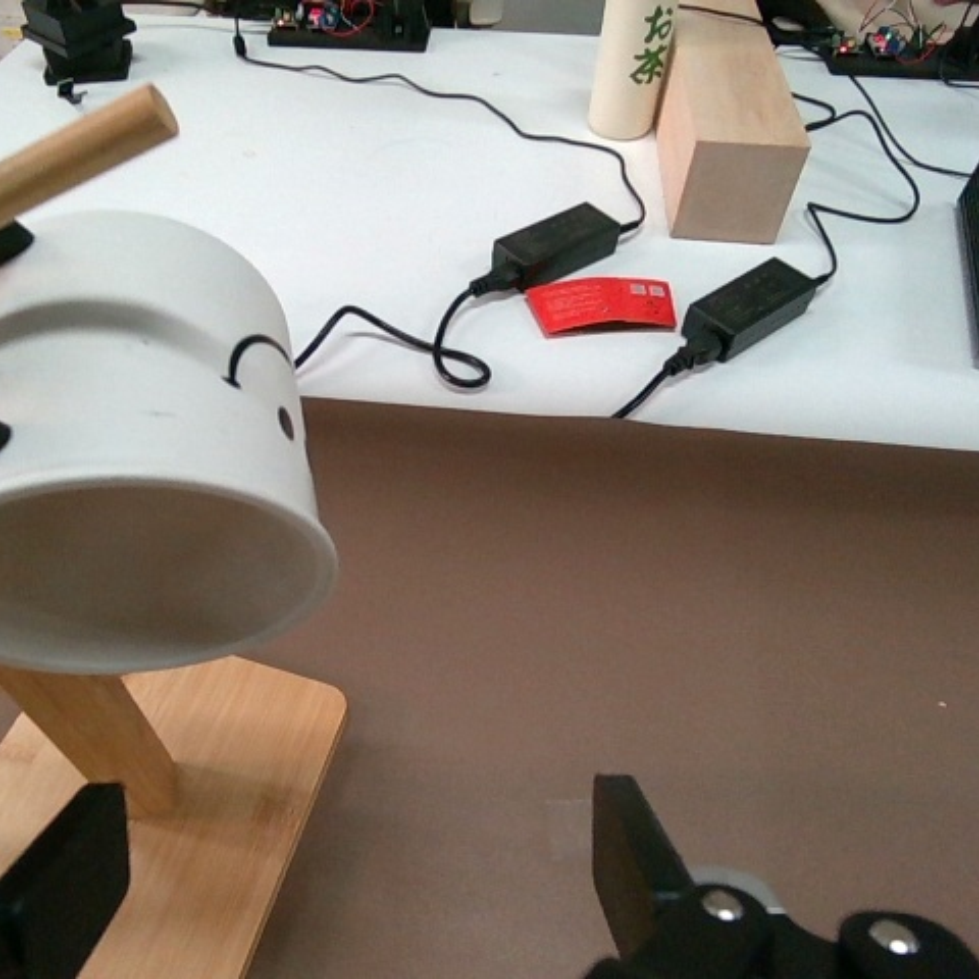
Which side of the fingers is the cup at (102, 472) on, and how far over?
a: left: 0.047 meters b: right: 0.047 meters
a
